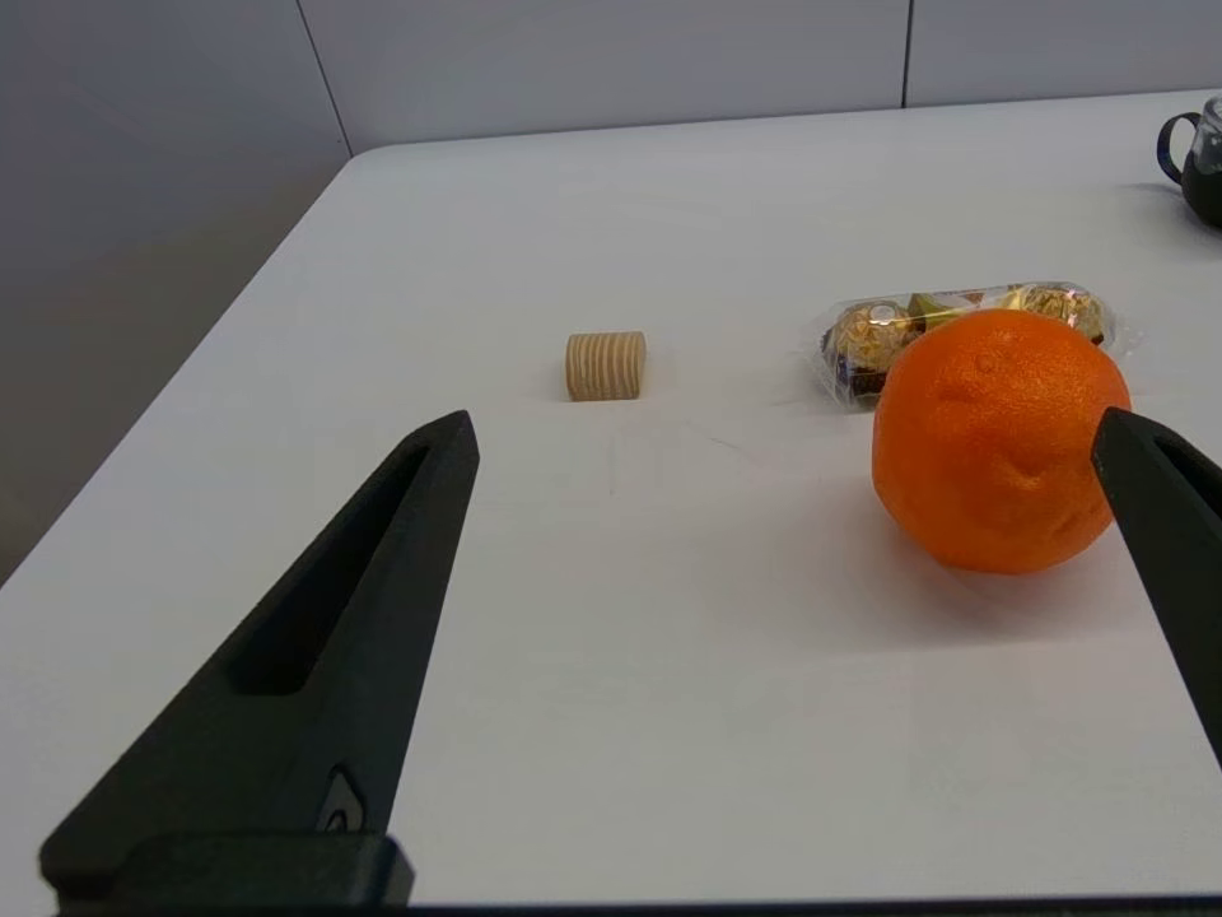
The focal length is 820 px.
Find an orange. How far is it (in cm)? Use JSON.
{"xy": [1002, 390], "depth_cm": 21.6}
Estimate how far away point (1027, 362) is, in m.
0.219
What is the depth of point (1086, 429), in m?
0.213
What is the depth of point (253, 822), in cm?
6.2
